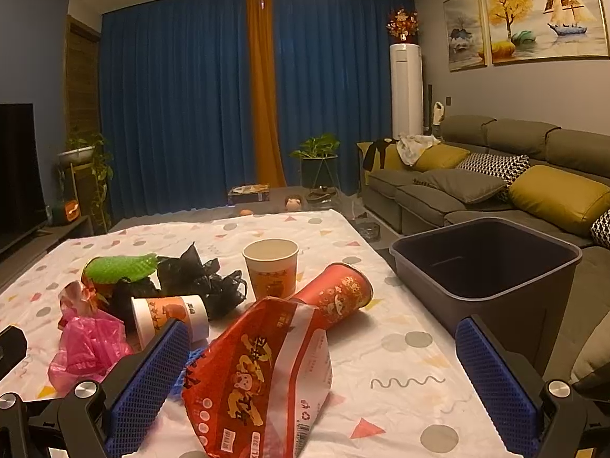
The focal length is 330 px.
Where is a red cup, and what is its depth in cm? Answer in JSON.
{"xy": [341, 290], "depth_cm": 36.3}
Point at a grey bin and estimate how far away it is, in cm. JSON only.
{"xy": [507, 273], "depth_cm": 50.8}
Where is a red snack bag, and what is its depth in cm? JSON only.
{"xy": [256, 392], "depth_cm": 22.8}
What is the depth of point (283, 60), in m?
3.12
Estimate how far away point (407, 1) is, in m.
3.13
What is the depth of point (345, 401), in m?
0.27
